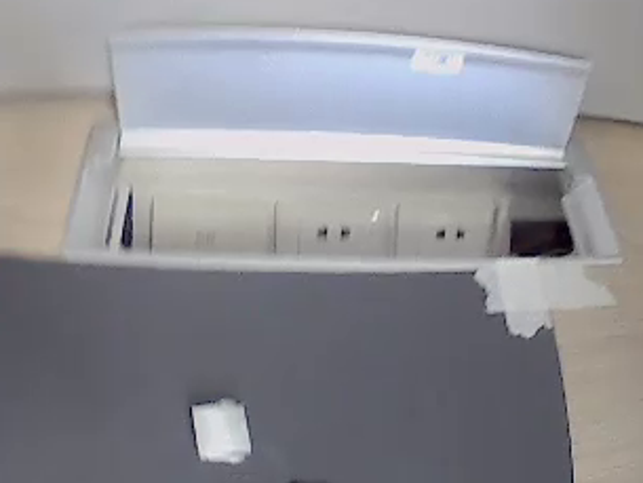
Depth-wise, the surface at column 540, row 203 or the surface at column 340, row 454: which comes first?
surface at column 340, row 454
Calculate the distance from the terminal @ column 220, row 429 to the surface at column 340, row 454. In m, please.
0.06
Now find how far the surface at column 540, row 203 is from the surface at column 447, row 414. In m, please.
0.18
